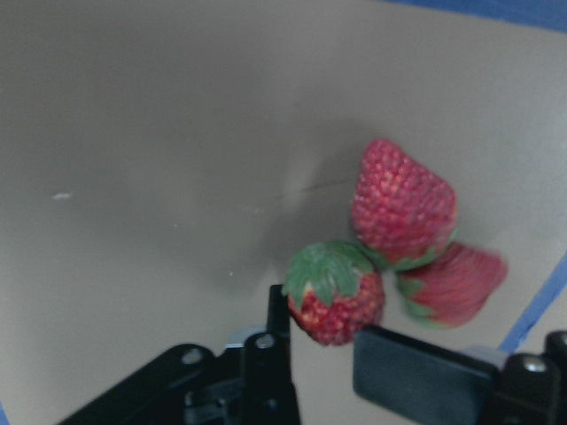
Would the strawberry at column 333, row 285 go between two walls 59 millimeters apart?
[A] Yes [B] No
A
